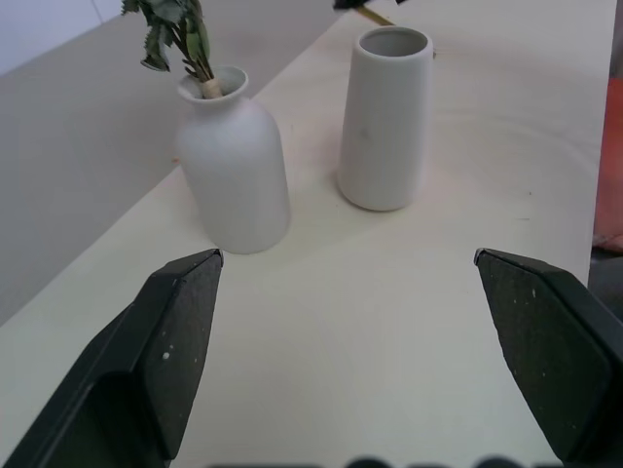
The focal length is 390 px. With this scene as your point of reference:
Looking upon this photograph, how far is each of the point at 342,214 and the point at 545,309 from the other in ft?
0.932

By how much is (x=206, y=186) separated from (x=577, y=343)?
25.5cm

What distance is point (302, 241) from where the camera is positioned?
34.0 cm

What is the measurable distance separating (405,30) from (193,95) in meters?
0.162

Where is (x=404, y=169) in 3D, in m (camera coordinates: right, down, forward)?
(0.079, -0.058, 0.326)

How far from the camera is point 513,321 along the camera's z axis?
3.35 inches

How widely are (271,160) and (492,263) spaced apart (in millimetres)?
216

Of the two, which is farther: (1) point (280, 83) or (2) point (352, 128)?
(1) point (280, 83)

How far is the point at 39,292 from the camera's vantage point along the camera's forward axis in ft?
1.073

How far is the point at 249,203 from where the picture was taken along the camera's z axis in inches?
11.72

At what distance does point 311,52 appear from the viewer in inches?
21.50

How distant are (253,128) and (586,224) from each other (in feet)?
0.976

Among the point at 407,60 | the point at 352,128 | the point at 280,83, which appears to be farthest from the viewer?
the point at 280,83

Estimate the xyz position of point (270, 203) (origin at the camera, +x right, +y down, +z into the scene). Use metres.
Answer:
(-0.034, -0.028, 0.310)

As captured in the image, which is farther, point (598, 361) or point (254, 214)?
point (254, 214)

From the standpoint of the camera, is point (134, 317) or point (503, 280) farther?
point (503, 280)

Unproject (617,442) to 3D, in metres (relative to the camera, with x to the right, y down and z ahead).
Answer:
(0.048, 0.032, 0.059)

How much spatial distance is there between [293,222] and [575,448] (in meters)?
0.300

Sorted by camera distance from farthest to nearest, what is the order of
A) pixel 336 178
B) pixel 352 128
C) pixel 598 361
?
pixel 336 178
pixel 352 128
pixel 598 361

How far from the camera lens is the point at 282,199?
32.4 centimetres

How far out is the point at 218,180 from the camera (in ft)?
0.900

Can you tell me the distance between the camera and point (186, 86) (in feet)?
0.828

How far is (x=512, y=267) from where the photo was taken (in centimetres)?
8.4
